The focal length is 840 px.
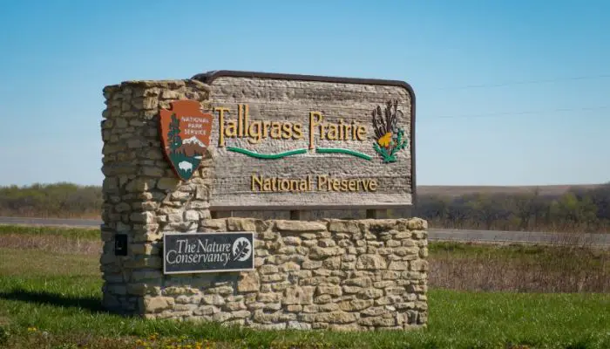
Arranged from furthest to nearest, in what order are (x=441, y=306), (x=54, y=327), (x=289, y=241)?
(x=441, y=306)
(x=289, y=241)
(x=54, y=327)

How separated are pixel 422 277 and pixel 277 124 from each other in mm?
3267

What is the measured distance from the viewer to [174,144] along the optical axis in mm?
10719

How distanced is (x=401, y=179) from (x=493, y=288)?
8101 millimetres

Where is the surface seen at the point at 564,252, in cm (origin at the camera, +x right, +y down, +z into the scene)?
(678, 204, 2195)

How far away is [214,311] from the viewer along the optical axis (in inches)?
434

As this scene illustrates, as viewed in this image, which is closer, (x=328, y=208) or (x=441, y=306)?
(x=328, y=208)

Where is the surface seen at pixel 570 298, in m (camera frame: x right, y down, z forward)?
(5.36, 2.51, 16.95)

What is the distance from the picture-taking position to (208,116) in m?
11.1

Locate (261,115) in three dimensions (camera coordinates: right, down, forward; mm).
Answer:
(-603, -823, 11742)

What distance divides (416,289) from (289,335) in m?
2.86

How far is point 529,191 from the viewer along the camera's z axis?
7269 centimetres

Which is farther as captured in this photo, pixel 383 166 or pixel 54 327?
pixel 383 166

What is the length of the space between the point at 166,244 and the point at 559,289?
12.5 metres

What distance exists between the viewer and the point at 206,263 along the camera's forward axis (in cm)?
1092

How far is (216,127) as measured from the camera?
37.2 feet

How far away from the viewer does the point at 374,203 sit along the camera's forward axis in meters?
12.7

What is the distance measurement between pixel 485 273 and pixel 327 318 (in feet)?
31.7

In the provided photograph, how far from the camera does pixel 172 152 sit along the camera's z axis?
1070cm

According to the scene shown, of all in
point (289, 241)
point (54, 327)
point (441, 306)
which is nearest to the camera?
point (54, 327)

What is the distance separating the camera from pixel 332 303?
12.0 m

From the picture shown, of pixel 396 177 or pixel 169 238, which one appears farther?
pixel 396 177

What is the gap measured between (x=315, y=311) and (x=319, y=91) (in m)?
3.18
